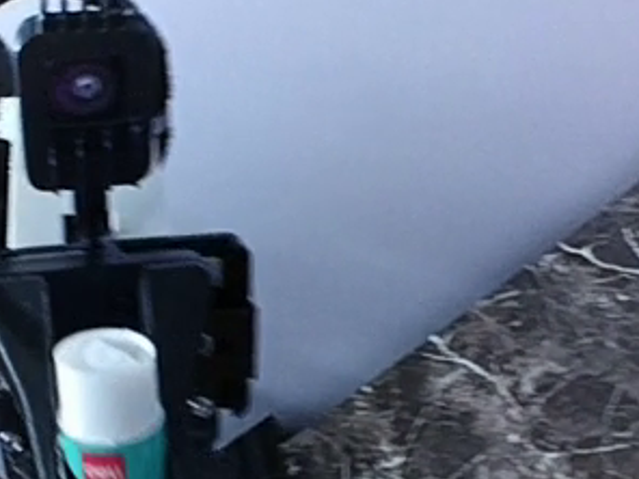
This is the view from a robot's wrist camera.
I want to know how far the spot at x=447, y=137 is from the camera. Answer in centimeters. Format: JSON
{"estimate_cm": 70.6}

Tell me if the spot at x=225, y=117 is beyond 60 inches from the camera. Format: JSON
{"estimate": false}

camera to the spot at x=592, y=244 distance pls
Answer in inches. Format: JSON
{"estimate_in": 27.2}

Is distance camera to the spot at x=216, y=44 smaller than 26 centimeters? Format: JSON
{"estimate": false}

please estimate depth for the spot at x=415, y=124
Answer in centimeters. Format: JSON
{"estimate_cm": 69.5}

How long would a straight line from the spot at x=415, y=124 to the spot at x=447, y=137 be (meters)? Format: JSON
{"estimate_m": 0.036}

